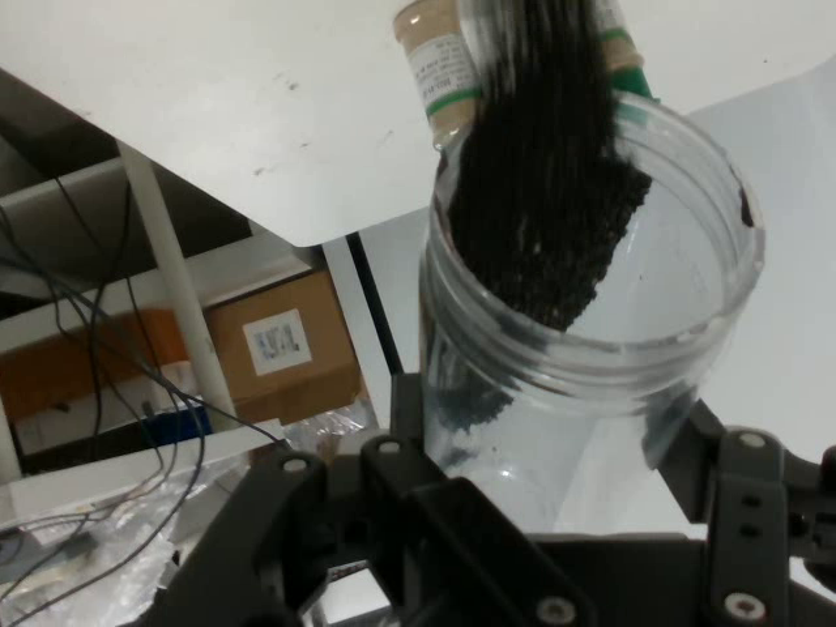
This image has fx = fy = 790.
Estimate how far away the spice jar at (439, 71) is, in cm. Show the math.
True size: about 3.2 cm
Endpoints: (415, 78), (473, 62)
Size in the image = sqrt((473 - 415)^2 + (78 - 62)^2) = 60 px
Depth = focal length * true size / size in the image = 790 * 3.2 / 60 = 42.1 cm
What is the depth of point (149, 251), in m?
1.43
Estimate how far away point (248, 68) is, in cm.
43.6
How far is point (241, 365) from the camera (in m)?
1.40
